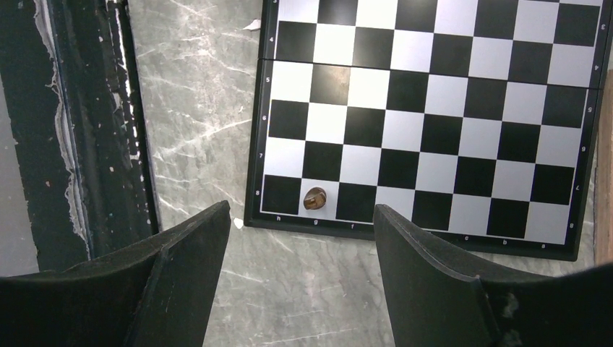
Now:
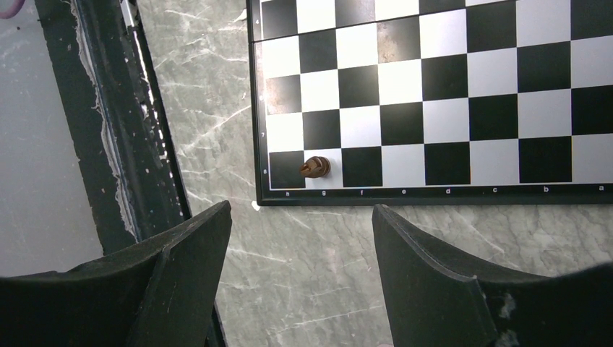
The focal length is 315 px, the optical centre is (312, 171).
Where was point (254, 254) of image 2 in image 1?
[229, 272]
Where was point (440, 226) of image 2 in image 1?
hidden
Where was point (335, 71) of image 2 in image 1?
[345, 107]
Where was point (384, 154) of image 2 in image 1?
[379, 194]
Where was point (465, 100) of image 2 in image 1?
[455, 157]
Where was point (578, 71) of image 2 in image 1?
[542, 150]
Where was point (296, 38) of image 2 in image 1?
[310, 66]
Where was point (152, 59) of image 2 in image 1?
[135, 46]
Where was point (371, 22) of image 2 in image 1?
[386, 69]
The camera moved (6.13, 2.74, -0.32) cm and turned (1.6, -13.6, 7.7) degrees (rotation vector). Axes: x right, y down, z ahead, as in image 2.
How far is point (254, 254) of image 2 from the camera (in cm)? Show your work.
Same point in image 1: (229, 272)
Lens distortion: small
With the camera's turn undone = (229, 272) rotated by (-1.6, 13.6, -7.7) degrees = (319, 284)
Disparity in x = 319 - 254 = 65 px
Pixels from centre = 319 - 312 = 7 px
Depth = (focal length * move right - pixels from centre * move ahead) / disparity = (315 * 6.13 - 7 * (-0.32)) / 65 = (1930.95 - (-2.24)) / 65 = 1933.19 / 65 = 29.7 cm
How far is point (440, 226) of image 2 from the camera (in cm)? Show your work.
Same point in image 1: hidden, so can't triangulate
Depth: about 25.1 cm
